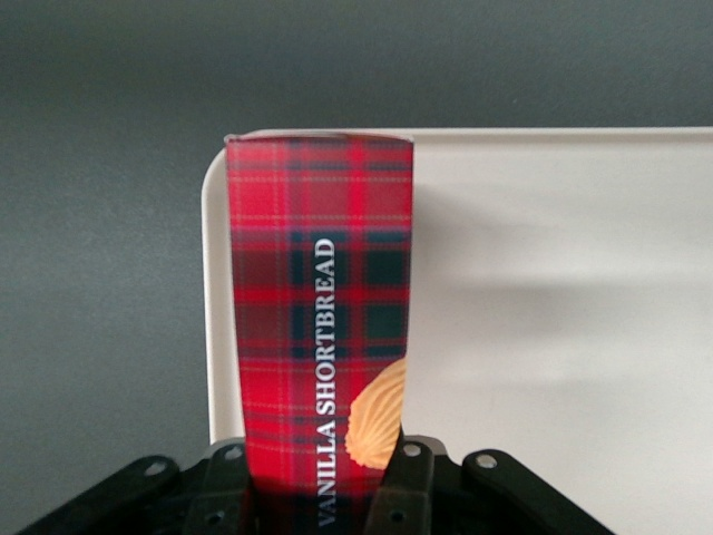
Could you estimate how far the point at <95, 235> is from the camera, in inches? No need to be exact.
9
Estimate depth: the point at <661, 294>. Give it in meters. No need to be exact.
0.23
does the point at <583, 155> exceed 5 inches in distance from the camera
yep
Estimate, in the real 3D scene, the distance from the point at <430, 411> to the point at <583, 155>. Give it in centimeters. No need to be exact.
16
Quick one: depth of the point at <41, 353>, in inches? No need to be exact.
9
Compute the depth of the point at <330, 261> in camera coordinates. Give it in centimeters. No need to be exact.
10
